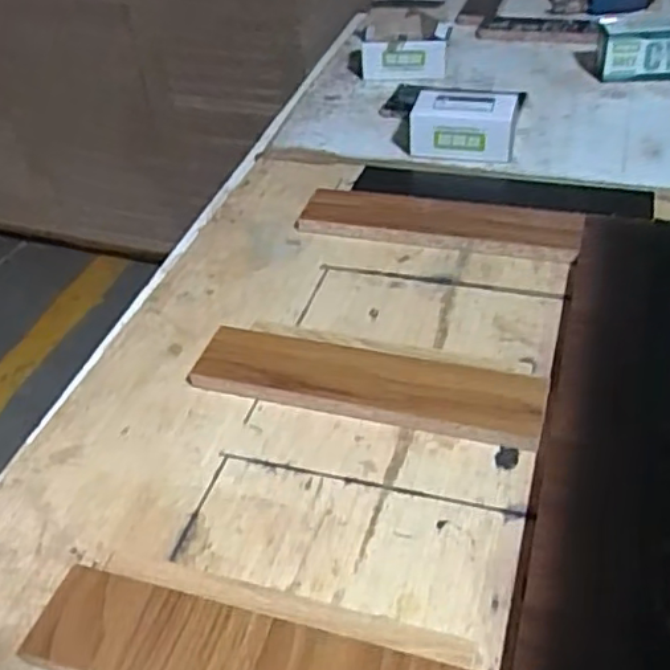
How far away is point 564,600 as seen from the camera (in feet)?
1.458

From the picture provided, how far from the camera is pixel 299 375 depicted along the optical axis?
0.604m

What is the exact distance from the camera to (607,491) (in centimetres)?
49.8

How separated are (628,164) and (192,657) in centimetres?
68.0

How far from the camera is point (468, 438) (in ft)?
1.831

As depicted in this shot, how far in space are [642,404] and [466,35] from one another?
0.808 metres

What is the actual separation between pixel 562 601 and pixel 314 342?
0.286m

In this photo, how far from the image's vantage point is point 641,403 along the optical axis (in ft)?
1.814

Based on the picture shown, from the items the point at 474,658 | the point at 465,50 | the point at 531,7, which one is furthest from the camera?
the point at 531,7

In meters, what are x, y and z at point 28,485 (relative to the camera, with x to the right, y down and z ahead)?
(-0.221, 0.109, 0.562)

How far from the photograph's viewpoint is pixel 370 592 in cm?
47.2

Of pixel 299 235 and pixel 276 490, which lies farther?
pixel 299 235

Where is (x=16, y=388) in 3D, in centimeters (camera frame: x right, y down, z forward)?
(-80.8, 13.6, 197.8)

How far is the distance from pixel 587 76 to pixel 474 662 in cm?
84.4

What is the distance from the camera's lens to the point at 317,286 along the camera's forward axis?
711 millimetres

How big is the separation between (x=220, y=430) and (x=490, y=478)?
0.664 feet

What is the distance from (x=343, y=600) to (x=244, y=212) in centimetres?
47.8

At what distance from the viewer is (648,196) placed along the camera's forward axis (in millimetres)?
759

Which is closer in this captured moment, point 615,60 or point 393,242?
point 393,242

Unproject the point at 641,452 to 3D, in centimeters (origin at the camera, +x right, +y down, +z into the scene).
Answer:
(20.6, 7.9, 51.8)

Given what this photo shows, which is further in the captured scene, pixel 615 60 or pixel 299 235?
pixel 615 60

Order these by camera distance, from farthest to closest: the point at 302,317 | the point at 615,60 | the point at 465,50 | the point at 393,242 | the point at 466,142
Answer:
the point at 465,50, the point at 615,60, the point at 466,142, the point at 393,242, the point at 302,317

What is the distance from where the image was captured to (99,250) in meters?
2.268
